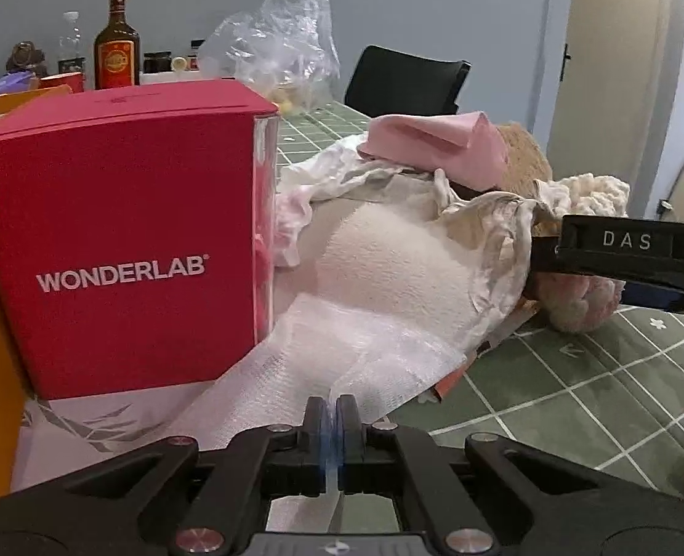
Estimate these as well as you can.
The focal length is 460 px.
Along the viewing direction, how far away is the red box at pixel (125, 230), in centimetres?
Answer:
About 15.4 cm.
If I'm looking through this camera, how far away is the pink cloth at pixel (433, 138), in centimetres?
Answer:
26.5 cm from the camera.
Depth reading at pixel (46, 39), in centimetres?
Answer:
Close to 79.7 cm.
How far does the camera sit from the worktop at pixel (580, 377), in centimetres?
Answer:
Approximately 22.4 cm.
